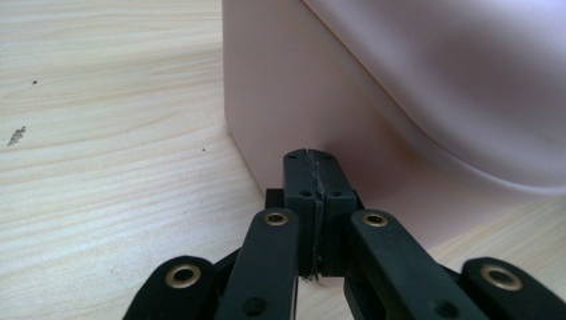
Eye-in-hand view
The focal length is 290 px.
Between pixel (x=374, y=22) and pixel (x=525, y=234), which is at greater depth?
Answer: Pixel (x=525, y=234).
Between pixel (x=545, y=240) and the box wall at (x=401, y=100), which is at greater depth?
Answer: Pixel (x=545, y=240).
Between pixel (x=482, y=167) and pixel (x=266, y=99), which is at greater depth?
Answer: Pixel (x=266, y=99).
